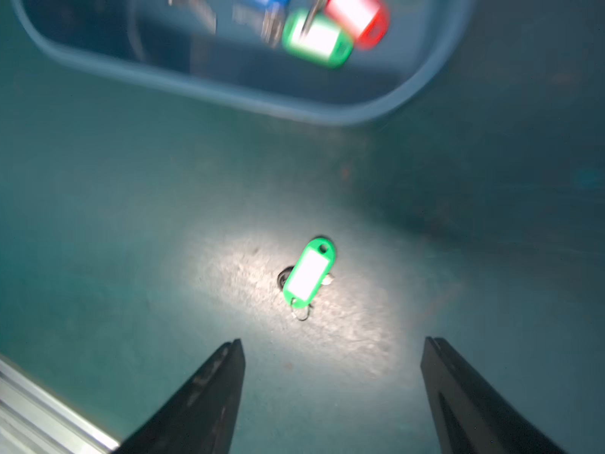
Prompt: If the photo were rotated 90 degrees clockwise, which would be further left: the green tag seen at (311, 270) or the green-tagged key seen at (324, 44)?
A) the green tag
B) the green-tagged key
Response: A)

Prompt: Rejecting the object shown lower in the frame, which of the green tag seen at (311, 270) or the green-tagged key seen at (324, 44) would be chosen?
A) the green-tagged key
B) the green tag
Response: A)

